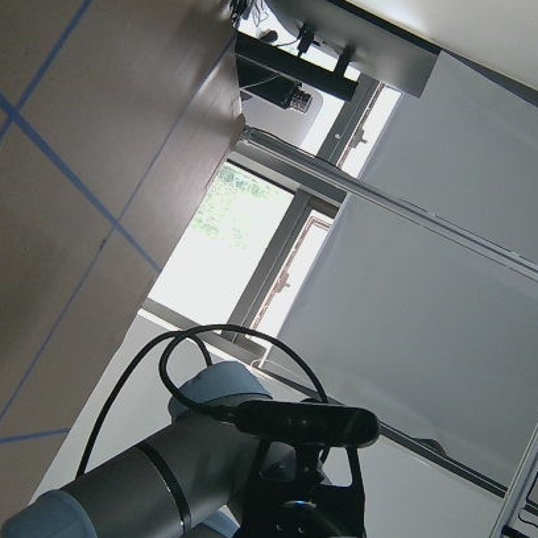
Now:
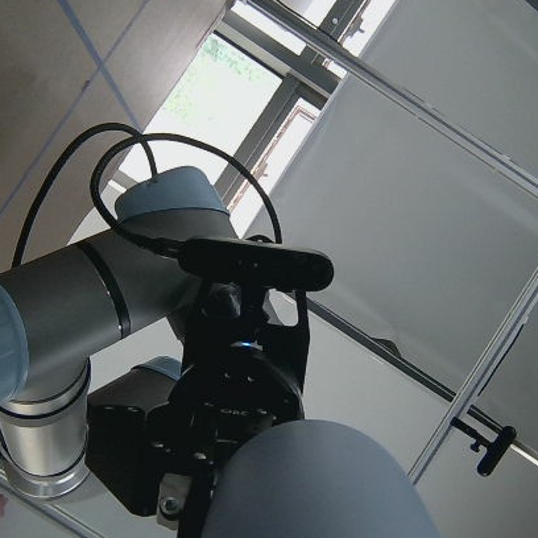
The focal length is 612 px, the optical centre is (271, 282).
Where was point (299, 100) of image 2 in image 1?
[312, 212]
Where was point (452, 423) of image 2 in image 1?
[504, 533]
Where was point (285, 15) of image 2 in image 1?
[284, 149]
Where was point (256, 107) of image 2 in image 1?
[272, 222]
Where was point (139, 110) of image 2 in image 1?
[156, 252]
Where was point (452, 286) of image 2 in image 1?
[489, 377]
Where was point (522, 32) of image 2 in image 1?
[518, 124]
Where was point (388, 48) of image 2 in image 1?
[391, 154]
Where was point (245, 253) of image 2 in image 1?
moved
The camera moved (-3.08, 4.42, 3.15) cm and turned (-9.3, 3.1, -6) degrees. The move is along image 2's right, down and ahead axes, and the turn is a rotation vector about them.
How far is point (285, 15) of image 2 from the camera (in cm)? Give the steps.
In image 1: (284, 149)
Lens distortion: small
Corrected for the turn = (284, 149) rotated by (9.3, -3.1, 6) degrees = (271, 41)
Parallax in y = 41 - 15 = 26 px
Pixels from centre = 41 - 282 = -241 px
Depth = (focal length * move down - pixels from centre * move ahead) / parallax = (612 * 4.42 - (-241) * 3.15) / 26 = (2705.04 - (-759.15)) / 26 = 3464.19 / 26 = 133.2 cm
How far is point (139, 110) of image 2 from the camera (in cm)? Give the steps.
In image 1: (156, 252)
Lens distortion: small
Corrected for the turn = (156, 252) rotated by (9.3, -3.1, 6) degrees = (127, 136)
Parallax in y = 136 - 110 = 26 px
Pixels from centre = 136 - 282 = -146 px
Depth = (focal length * move down - pixels from centre * move ahead) / parallax = (612 * 4.42 - (-146) * 3.15) / 26 = (2705.04 - (-459.9)) / 26 = 3164.94 / 26 = 121.7 cm
